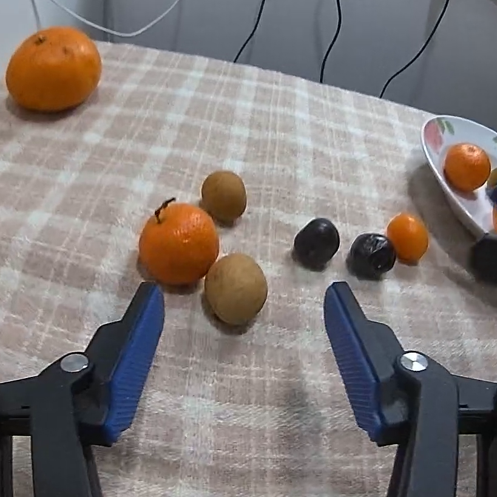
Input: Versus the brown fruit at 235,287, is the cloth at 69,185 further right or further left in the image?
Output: left
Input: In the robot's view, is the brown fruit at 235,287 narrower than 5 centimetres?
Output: Yes.
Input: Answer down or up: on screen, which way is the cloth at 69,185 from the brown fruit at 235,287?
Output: up
